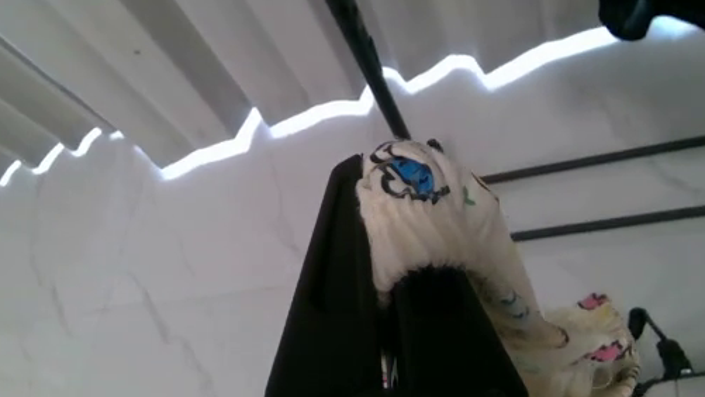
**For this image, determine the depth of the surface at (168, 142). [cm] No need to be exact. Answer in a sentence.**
Relative to the camera, the surface at (168, 142) sits at a depth of 136 cm.

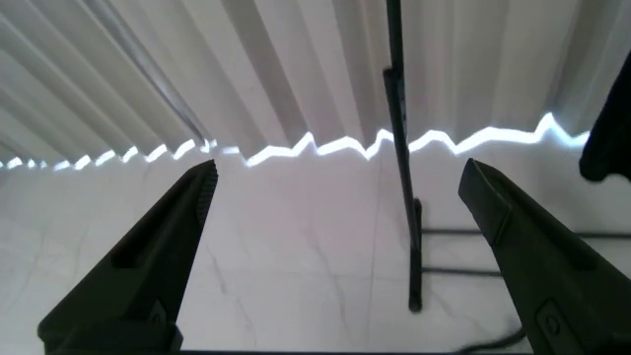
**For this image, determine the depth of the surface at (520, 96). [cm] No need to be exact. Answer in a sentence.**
Relative to the camera, the surface at (520, 96) sits at a depth of 103 cm.

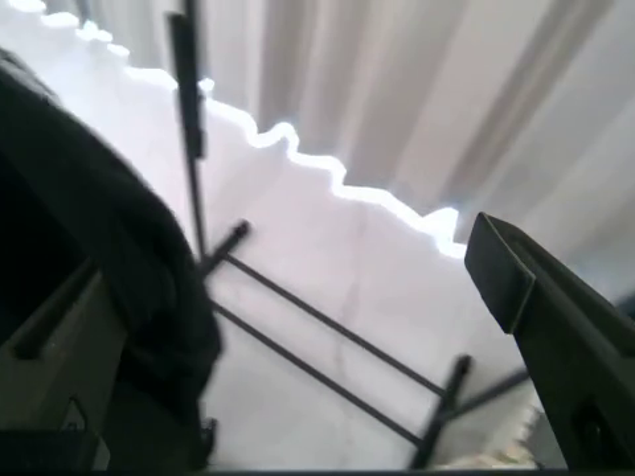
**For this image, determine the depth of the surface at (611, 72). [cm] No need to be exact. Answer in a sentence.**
Relative to the camera, the surface at (611, 72) sits at a depth of 81 cm.

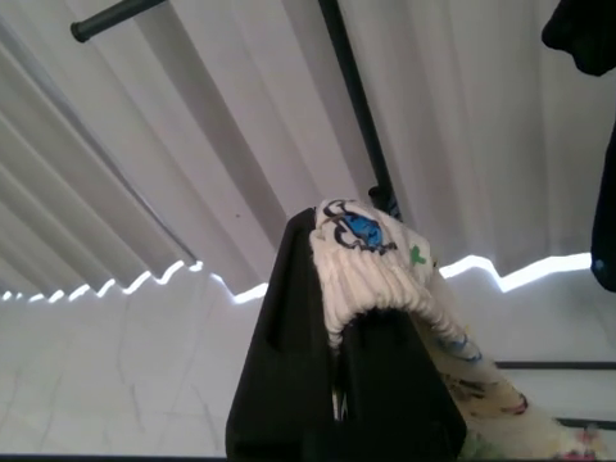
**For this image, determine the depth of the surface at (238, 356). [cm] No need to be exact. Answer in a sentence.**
Relative to the camera, the surface at (238, 356) sits at a depth of 141 cm.

